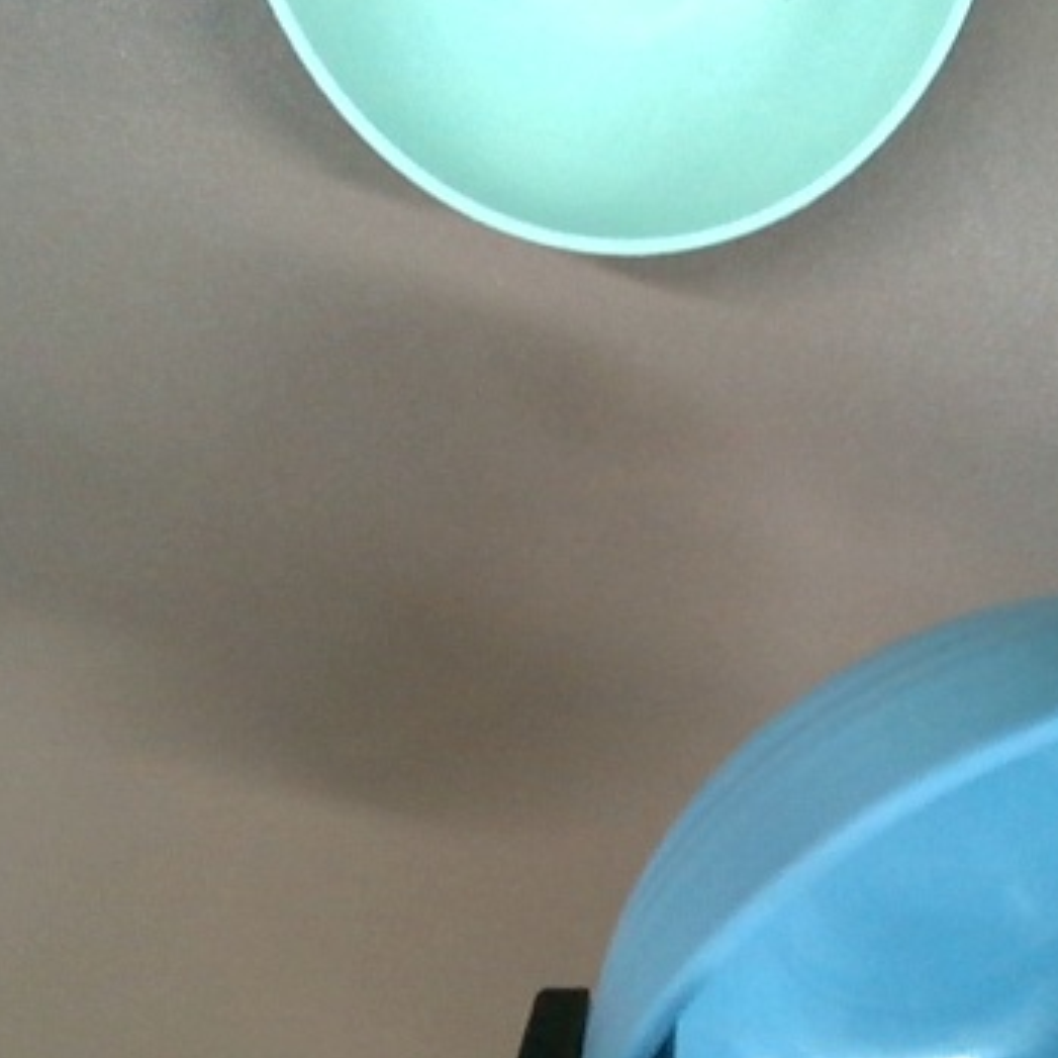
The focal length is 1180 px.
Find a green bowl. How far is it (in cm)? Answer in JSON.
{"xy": [629, 86], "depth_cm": 25.1}
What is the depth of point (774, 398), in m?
0.29
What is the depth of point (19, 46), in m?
0.25
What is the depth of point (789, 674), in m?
0.32
